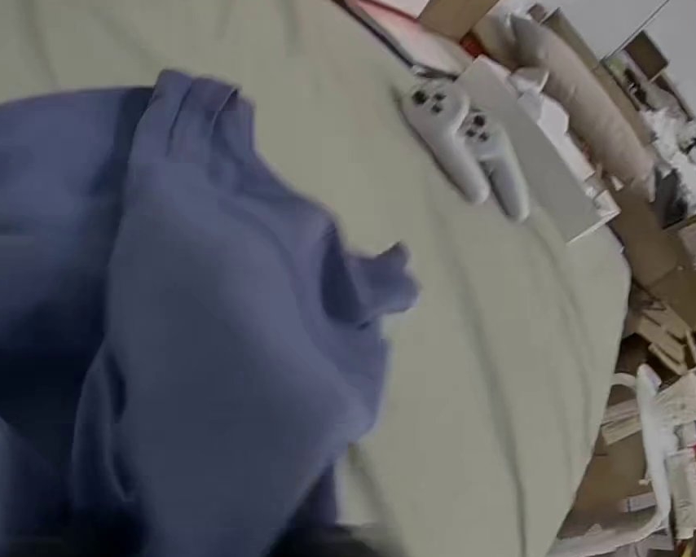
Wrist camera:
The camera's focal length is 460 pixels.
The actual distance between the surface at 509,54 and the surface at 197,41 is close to 38.1 inches.
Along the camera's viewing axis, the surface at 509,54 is 40.7 inches out.
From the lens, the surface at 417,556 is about 7.7 inches away.
